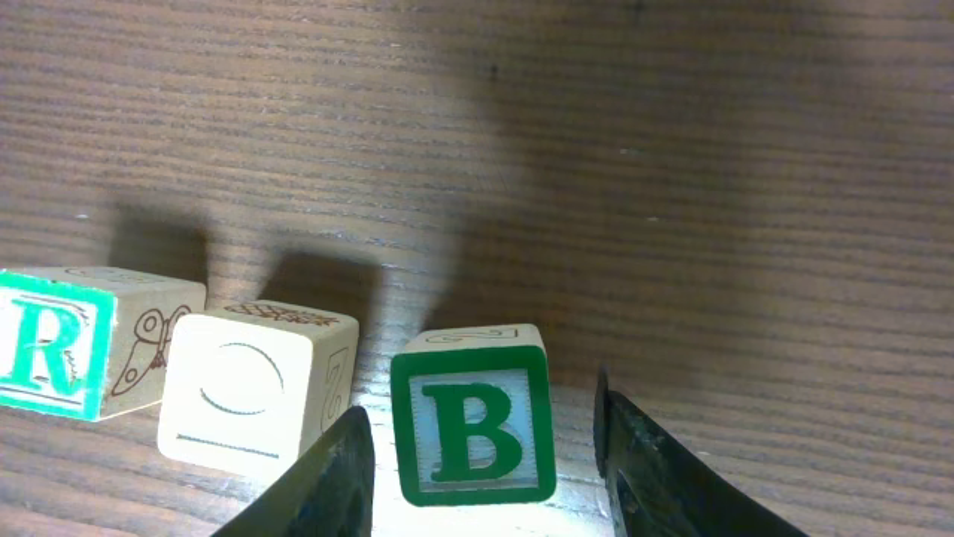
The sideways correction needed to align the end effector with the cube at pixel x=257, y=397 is 4.2 centimetres to the left.
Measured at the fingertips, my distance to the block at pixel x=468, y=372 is 1.6 centimetres.
